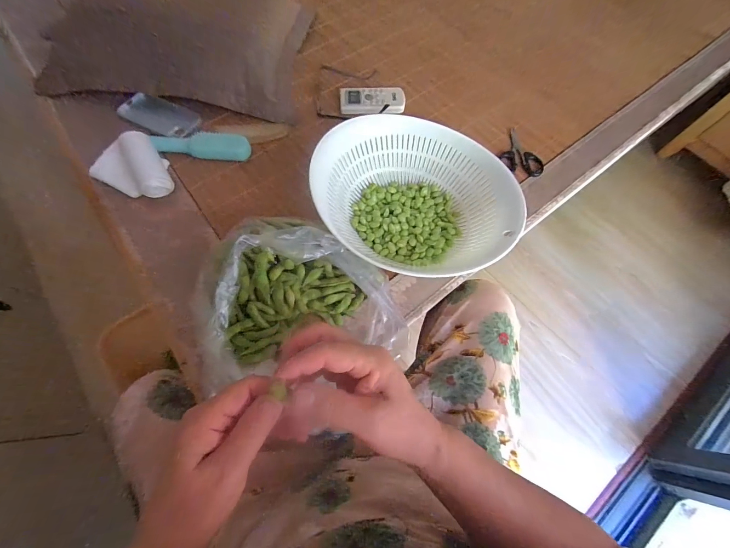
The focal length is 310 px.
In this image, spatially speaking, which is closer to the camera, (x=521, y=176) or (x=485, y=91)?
(x=521, y=176)

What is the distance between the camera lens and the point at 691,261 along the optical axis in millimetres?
1056

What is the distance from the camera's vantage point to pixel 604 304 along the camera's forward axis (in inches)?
36.86

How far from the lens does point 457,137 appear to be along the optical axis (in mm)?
465

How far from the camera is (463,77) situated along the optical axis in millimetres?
624

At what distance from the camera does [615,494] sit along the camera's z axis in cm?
76.9

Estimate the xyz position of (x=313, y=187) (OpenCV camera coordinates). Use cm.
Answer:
(-6.8, -11.5, 41.0)

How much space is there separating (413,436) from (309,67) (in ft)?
2.33

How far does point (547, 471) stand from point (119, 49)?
4.274 feet

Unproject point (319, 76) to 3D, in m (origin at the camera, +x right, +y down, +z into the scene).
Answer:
(-0.094, -0.410, 0.637)

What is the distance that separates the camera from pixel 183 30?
23.36 inches

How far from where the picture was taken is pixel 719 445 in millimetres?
863

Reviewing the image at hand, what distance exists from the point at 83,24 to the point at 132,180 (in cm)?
28.2

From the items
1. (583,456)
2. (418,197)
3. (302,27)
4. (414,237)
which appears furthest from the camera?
(583,456)

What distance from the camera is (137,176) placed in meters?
0.48

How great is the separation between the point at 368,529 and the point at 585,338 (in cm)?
92.9

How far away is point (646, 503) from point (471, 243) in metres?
0.87

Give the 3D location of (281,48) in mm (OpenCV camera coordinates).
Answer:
(-175, -475, 647)

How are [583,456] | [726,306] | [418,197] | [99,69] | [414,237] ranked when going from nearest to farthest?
[414,237]
[418,197]
[99,69]
[583,456]
[726,306]

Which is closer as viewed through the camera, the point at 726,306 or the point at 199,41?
the point at 199,41

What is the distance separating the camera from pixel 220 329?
14.22 inches

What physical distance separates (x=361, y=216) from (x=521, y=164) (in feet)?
1.02

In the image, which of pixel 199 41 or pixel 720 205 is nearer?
pixel 199 41
